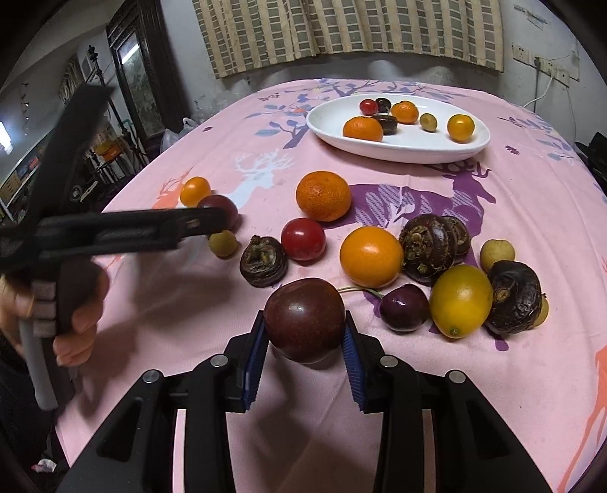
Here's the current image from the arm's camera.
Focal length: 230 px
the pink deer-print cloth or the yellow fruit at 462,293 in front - The yellow fruit.
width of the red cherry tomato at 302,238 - 0.031 meters.
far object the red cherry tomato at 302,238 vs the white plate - The white plate.
